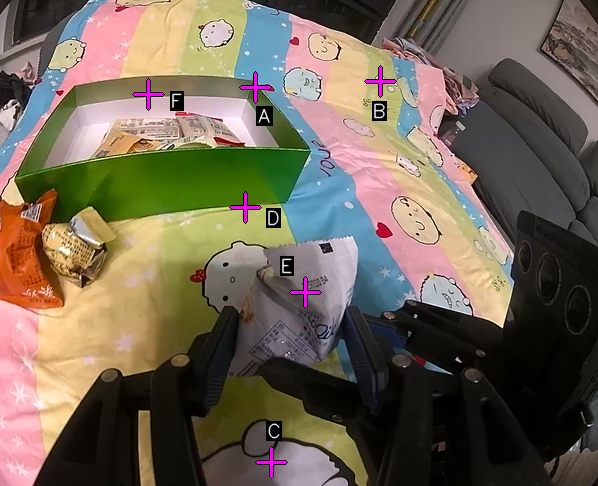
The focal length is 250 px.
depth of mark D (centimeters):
25.2
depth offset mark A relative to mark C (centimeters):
19.3
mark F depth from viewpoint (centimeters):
25.3
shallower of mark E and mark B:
mark E
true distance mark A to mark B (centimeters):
47.0
